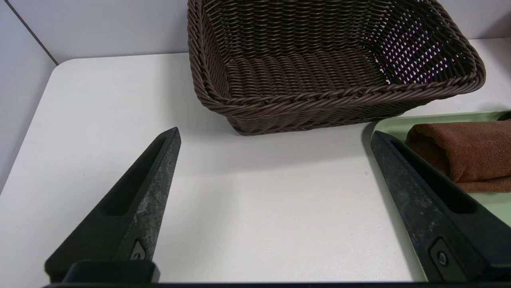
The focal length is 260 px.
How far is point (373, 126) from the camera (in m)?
0.339
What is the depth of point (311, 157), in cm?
31.2
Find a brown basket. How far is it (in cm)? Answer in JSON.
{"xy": [319, 100], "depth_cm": 22.9}
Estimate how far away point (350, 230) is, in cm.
26.7
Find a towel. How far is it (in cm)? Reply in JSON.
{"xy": [467, 156], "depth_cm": 25.1}
